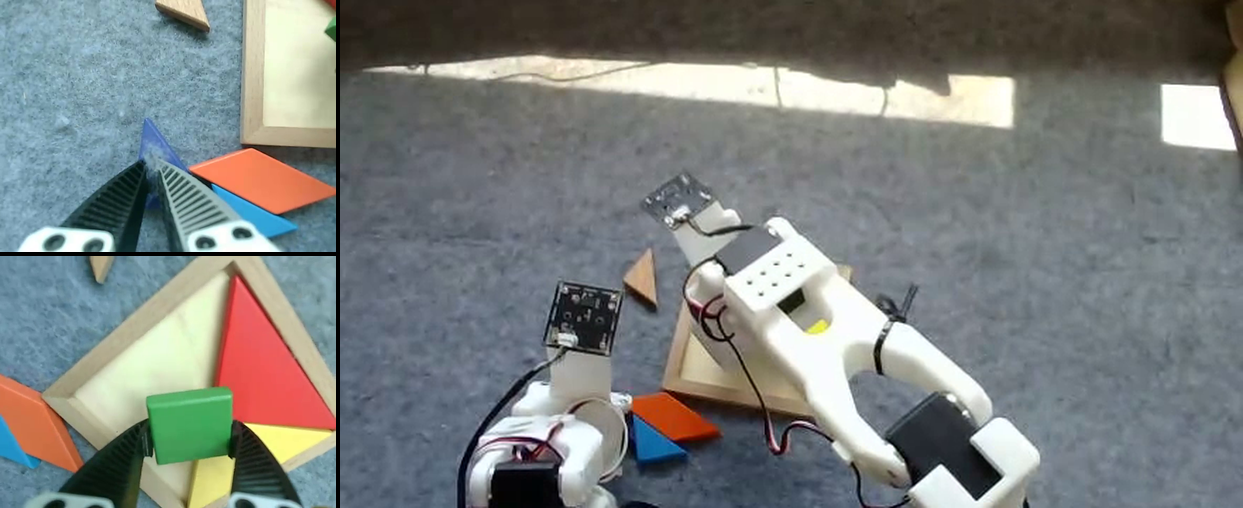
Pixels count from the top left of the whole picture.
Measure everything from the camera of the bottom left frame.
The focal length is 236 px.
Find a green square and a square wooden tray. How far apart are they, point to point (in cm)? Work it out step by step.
Green square: pixel (189, 421), depth ≈ 10.0 cm
Square wooden tray: pixel (132, 325), depth ≈ 10.6 cm
Offset in the image plane ≈ 4.9 cm
Depth offset = 10.6 - 10.0 = 0.6 cm
Straight-line distance = sqrt(offset in the image plane^2 + depth offset^2) = sqrt(4.9^2 + 0.6^2) = 4.9 cm
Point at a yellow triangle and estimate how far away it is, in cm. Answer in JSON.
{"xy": [273, 442], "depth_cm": 12.5}
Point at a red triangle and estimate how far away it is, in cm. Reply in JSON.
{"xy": [262, 382], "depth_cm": 11.3}
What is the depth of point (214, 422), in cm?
10.0
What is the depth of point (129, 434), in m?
0.107
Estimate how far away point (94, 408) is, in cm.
12.8
